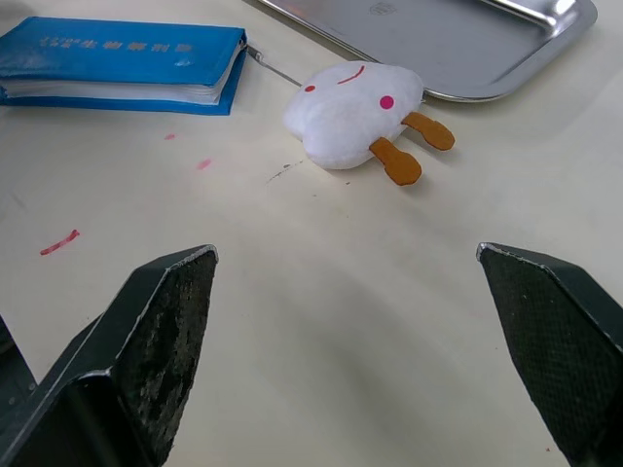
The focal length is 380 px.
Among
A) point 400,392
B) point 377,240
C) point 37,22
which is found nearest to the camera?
point 400,392

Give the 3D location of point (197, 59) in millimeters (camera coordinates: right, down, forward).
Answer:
(-78, -116, 259)

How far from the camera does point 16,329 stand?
0.561 feet

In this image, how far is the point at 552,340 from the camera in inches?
2.82

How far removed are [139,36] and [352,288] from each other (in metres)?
0.24

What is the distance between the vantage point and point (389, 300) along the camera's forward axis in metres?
0.18

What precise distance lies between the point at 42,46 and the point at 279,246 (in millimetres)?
235

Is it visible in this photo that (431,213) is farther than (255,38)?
No

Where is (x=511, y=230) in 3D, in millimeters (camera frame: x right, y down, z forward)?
(107, -1, 204)

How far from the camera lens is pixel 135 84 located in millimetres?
249

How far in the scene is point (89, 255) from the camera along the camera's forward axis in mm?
195

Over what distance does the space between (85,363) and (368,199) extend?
17.7 centimetres

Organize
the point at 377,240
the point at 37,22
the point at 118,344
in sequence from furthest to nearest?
1. the point at 37,22
2. the point at 377,240
3. the point at 118,344

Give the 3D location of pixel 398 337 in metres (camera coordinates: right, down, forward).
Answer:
(0.038, 0.047, 0.170)

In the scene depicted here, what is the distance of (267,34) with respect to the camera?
0.32 meters

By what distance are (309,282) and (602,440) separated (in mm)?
133

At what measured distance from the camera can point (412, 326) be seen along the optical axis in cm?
17.2

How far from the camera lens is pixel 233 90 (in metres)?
0.27

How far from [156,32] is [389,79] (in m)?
0.18

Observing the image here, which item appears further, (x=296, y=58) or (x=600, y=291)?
(x=296, y=58)

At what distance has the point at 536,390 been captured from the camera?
0.08 meters
